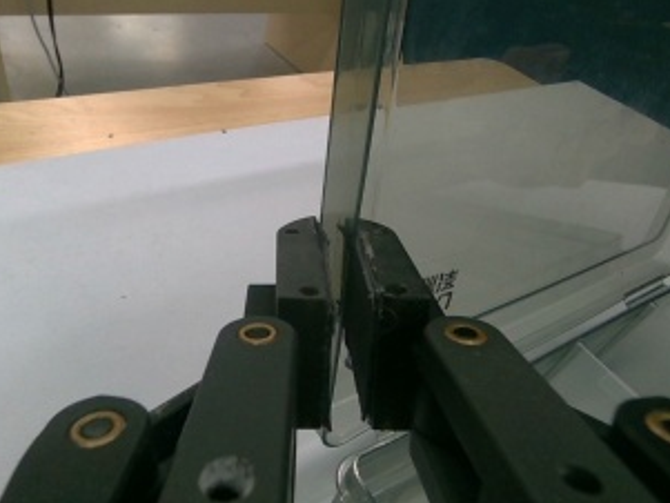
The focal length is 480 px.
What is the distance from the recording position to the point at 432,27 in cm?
10.1

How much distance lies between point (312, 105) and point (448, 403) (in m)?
0.358

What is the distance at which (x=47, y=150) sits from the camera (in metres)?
0.273

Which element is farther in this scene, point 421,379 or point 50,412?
point 50,412

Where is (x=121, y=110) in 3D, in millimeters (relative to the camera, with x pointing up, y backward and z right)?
(99, -324, -149)

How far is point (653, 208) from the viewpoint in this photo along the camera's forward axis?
0.223 metres

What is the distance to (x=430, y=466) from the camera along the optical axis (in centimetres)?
7.6

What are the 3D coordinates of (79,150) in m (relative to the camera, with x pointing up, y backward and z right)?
(0.063, -0.282, -0.158)

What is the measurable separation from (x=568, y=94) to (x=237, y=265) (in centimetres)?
14.1

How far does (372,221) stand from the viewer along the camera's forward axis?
11.4 centimetres

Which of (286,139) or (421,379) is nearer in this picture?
(421,379)

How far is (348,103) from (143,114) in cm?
27.4

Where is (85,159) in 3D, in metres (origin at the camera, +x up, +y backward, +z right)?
(0.049, -0.244, -0.133)

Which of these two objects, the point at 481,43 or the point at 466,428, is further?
the point at 481,43

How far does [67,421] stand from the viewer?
5.6 centimetres

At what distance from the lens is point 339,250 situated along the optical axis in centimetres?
10.7

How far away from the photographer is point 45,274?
0.185 meters

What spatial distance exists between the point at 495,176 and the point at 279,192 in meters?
0.134

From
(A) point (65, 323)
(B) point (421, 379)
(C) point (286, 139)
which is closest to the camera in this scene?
(B) point (421, 379)

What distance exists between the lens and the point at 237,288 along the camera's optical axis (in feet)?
0.677

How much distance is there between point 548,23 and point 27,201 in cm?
21.7

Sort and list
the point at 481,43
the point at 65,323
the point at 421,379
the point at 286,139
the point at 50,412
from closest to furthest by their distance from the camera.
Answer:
the point at 421,379 → the point at 481,43 → the point at 50,412 → the point at 65,323 → the point at 286,139

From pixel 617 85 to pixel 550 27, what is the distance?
54 millimetres
